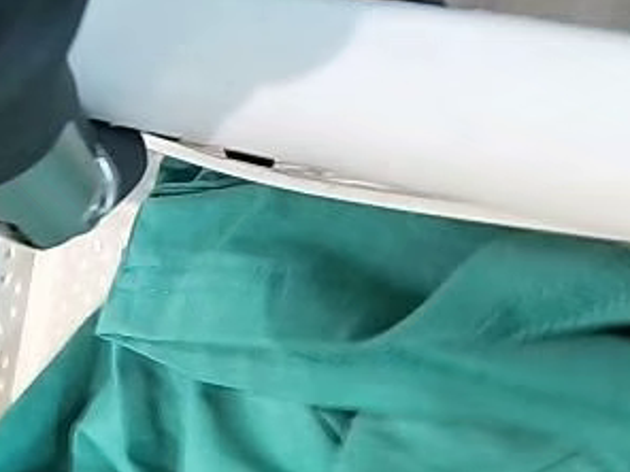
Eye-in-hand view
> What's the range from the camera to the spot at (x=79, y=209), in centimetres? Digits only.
9.7
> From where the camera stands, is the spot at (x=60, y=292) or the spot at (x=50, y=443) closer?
spot at (x=50, y=443)
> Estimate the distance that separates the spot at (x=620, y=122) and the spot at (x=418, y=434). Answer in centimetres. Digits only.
8.4
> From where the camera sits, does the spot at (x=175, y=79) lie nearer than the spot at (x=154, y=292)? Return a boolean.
True
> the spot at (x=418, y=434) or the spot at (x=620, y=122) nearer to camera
spot at (x=620, y=122)
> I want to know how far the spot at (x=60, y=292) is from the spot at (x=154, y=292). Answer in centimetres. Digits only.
9.7
